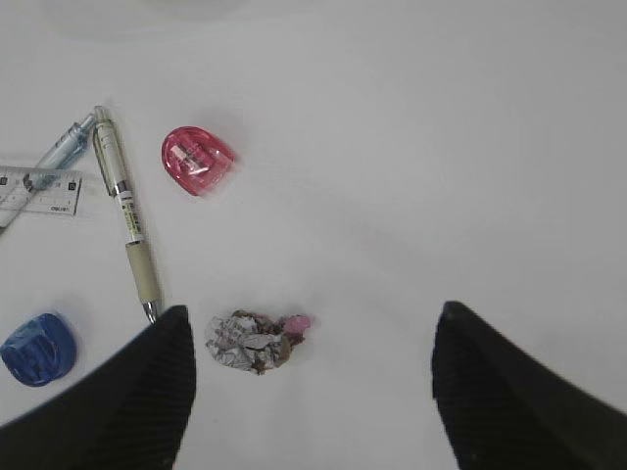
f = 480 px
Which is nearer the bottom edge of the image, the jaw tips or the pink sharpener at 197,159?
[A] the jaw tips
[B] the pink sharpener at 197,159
[A]
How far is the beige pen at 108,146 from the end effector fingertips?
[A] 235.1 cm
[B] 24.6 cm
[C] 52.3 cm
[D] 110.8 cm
[B]
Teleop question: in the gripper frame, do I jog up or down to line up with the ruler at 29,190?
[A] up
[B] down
[B]
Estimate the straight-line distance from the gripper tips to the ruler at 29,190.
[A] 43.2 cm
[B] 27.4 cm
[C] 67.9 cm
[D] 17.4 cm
[B]
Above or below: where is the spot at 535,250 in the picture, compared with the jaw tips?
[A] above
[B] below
[A]
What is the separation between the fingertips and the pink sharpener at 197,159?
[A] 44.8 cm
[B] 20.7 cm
[B]
